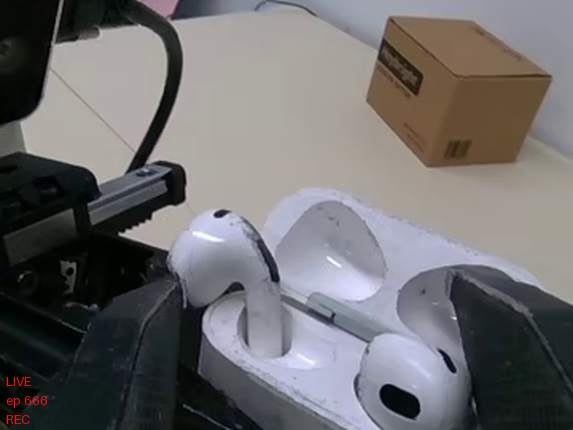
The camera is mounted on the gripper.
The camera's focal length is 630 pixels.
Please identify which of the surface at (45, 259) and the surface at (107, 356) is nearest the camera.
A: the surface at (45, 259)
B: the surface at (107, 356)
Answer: B: the surface at (107, 356)
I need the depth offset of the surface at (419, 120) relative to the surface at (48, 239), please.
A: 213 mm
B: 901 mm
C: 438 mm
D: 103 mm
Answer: C: 438 mm
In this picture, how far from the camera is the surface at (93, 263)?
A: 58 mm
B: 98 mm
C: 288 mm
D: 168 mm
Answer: D: 168 mm
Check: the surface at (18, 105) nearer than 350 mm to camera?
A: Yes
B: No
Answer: A: Yes
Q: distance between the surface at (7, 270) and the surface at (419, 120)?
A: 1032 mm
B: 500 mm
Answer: B: 500 mm
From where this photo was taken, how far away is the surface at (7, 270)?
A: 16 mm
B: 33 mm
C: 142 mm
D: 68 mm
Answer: C: 142 mm
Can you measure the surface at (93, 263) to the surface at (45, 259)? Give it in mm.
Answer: 16 mm.
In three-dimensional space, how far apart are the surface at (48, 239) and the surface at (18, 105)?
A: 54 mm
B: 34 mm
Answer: B: 34 mm
